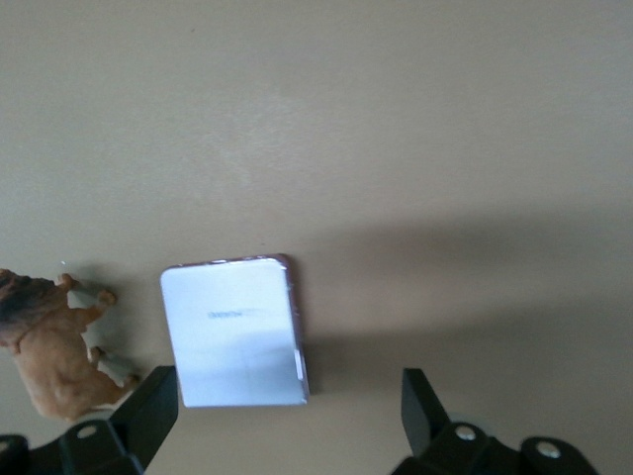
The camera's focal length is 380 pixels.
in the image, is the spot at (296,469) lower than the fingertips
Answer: Yes.
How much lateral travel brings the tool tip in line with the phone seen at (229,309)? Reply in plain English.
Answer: 3.8 cm to the left to line up with the phone seen at (229,309).
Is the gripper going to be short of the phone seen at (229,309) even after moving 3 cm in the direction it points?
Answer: Yes
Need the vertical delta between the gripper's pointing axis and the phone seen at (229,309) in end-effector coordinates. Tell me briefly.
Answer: Go 1.6 cm up.
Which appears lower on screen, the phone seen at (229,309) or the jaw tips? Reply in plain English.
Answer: In the image, the jaw tips appear lower than the phone seen at (229,309).
